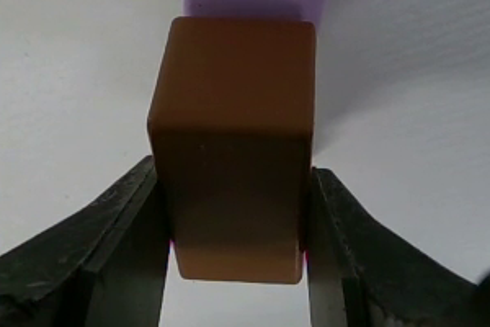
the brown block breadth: 1.1 inches
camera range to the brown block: 4.5 inches
